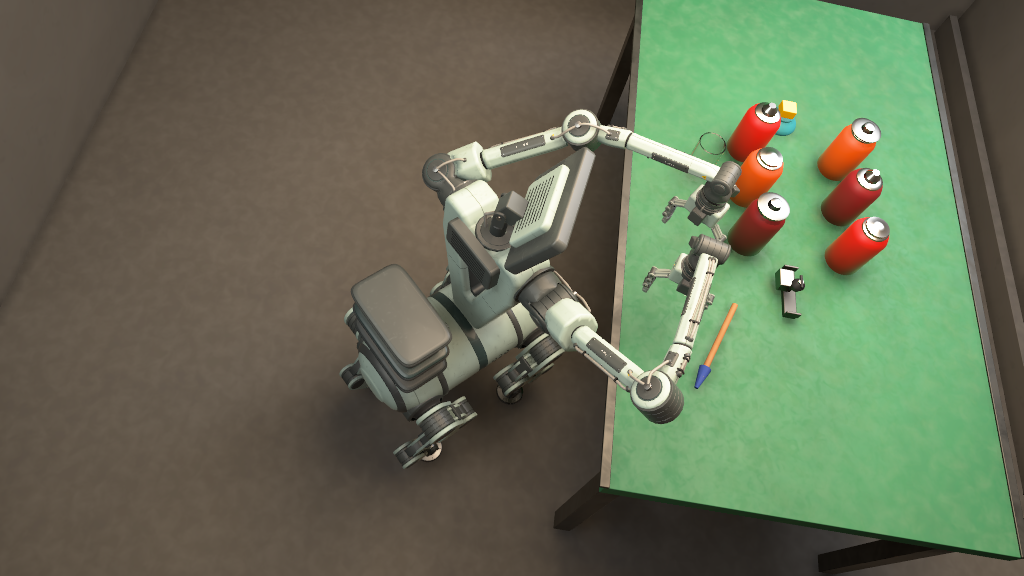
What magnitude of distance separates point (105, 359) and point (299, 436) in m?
0.689

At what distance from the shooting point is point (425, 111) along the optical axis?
3036mm

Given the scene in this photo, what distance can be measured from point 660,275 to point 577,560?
112.4 centimetres

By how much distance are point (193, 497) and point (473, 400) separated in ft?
3.034

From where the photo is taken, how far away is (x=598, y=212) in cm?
293.3

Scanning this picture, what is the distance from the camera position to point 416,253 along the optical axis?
2730 mm

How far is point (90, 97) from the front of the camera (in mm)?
2719

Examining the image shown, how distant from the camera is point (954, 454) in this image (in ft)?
5.935

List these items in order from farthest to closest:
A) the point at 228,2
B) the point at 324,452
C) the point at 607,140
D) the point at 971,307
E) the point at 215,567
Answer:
the point at 228,2
the point at 324,452
the point at 215,567
the point at 971,307
the point at 607,140

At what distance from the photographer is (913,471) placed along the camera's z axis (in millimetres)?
1773

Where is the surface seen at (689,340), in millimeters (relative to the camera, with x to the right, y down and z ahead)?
(345, 102, 1413)

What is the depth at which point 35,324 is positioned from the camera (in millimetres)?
2406

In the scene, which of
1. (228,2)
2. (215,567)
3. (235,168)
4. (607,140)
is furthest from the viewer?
(228,2)

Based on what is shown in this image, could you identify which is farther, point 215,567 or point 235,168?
point 235,168

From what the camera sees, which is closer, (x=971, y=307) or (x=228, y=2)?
(x=971, y=307)

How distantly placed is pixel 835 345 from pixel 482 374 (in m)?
1.161

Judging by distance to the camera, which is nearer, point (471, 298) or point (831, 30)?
point (471, 298)

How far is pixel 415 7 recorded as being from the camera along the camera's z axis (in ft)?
10.804

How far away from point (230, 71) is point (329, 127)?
48.7 centimetres

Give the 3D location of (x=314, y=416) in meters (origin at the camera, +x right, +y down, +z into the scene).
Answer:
(-0.652, 0.424, 2.402)

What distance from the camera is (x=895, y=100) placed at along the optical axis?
92.35 inches

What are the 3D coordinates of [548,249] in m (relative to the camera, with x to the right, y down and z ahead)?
(0.071, -0.075, 1.422)

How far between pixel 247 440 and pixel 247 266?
636mm
